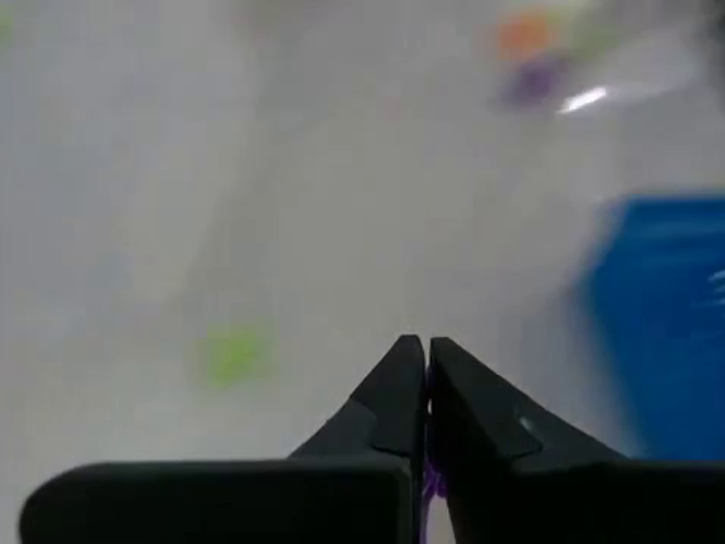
The distance from the camera to the point at (141, 174) comes out to 25.2 cm.
Seen from the camera, the point at (636, 179) lies at a depth of 30.7 cm.
A straight line from the point at (141, 174) to the point at (564, 438) would be 24.5 cm long.
From the viewpoint of this photo, the point at (709, 363) is 24.8 cm away.
The camera depth at the point at (355, 374) is 21.2 cm.
The point at (672, 23) lies at roughly 44.5 cm from the camera.
